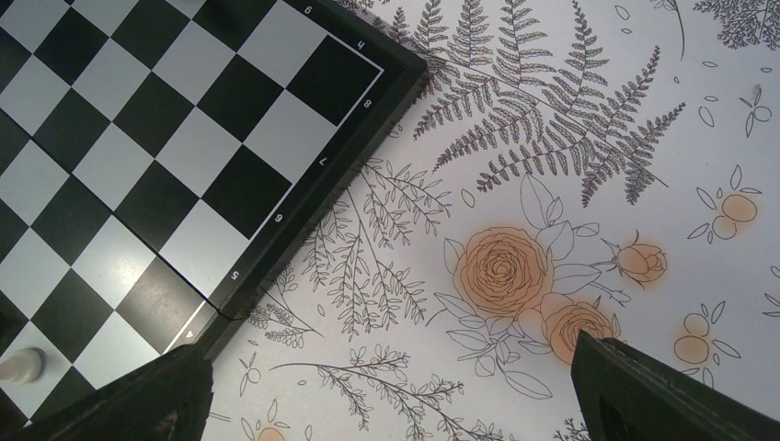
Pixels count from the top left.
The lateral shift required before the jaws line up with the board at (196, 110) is 10 centimetres left.
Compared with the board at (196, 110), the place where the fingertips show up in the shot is lower.
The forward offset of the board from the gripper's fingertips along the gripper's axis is 12 centimetres.
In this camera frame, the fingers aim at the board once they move up.
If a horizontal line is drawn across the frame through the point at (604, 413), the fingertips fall above it.
